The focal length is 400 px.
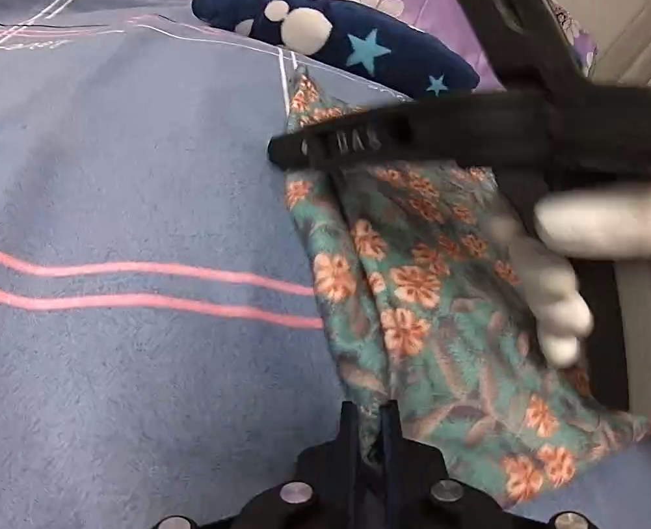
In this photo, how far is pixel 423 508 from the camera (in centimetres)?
7.1

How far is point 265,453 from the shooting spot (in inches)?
3.89

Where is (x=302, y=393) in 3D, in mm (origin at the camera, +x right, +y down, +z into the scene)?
(-7, 38, 116)

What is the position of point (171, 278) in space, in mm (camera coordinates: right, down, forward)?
(-51, 4, 126)

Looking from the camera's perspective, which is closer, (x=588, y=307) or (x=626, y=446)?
(x=588, y=307)

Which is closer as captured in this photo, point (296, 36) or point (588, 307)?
point (588, 307)

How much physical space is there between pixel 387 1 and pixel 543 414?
1.097m

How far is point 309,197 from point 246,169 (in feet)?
0.127

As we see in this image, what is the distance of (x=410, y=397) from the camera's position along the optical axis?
124 mm

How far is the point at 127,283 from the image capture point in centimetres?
11.8

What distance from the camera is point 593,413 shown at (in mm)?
147

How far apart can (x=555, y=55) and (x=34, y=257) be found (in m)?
0.166

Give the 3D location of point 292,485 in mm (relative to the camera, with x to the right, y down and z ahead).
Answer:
(-8, 47, 77)

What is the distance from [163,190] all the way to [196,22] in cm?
39.3

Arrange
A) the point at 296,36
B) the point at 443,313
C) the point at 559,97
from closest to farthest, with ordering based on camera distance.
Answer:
the point at 559,97, the point at 443,313, the point at 296,36

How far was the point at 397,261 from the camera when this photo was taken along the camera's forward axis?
157 millimetres

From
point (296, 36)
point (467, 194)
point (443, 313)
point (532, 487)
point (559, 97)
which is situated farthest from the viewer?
point (296, 36)

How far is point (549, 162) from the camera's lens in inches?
3.52

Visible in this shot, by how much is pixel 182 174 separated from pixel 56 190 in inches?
2.20

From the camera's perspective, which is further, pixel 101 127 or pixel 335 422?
pixel 101 127

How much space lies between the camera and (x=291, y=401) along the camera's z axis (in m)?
0.113

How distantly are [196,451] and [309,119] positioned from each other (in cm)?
19.2

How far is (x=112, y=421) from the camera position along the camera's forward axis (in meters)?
0.088
